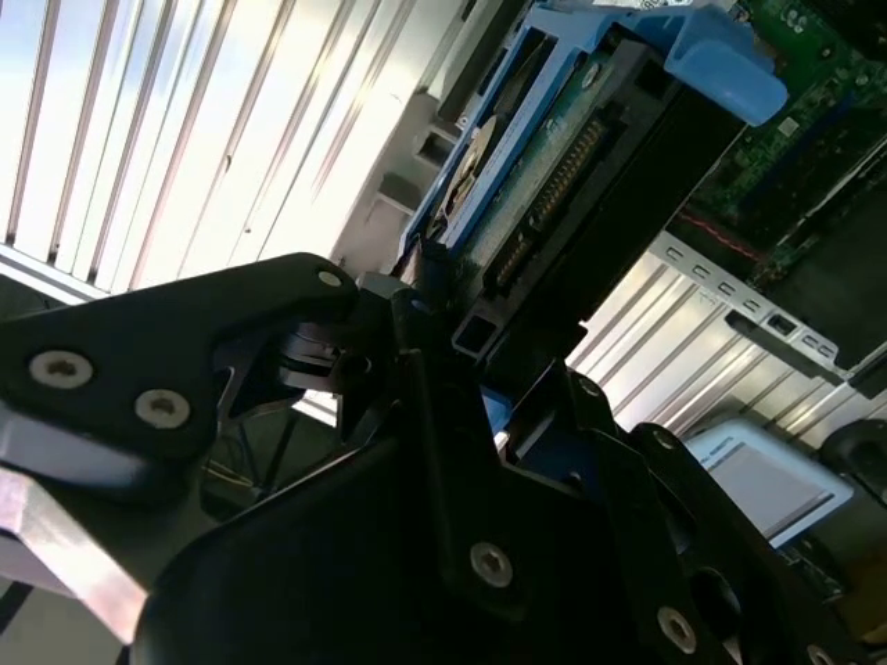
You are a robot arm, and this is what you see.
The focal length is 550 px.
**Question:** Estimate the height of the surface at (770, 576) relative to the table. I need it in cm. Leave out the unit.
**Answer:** 42.7

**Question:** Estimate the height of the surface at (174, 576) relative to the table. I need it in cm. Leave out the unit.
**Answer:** 45.2

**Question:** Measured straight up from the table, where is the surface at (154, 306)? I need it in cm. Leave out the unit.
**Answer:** 41.4

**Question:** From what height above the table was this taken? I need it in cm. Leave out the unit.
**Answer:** 48.6

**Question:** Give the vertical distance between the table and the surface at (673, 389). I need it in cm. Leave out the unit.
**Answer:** 0.0

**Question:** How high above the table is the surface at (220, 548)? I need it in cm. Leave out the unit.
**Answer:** 44.8

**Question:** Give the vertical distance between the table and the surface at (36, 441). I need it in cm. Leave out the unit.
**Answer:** 44.1

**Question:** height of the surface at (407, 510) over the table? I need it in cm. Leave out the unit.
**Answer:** 43.5

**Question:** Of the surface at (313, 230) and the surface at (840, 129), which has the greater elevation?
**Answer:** surface at (840, 129)

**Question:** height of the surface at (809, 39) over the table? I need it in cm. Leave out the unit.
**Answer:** 1.8

